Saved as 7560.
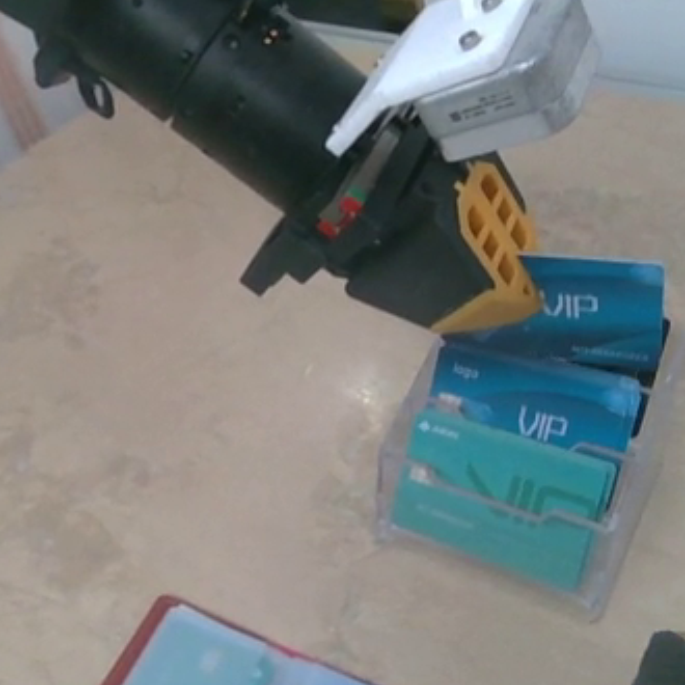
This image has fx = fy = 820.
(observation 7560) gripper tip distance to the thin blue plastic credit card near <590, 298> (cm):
25.4
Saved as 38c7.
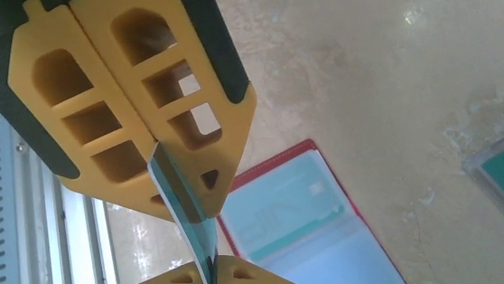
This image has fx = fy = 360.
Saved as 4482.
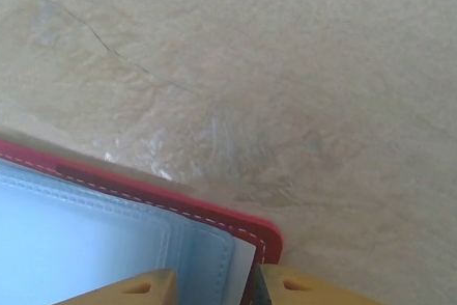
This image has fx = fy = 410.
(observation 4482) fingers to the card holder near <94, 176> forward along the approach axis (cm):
1.7
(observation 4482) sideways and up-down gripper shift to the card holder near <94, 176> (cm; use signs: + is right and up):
-3.1, 1.8
